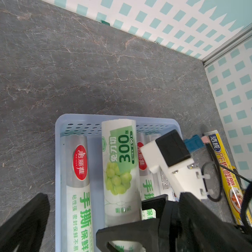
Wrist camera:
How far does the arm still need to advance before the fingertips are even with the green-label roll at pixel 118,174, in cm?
approximately 5.5 cm
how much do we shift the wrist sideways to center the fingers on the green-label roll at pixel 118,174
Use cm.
0.8 cm to the right
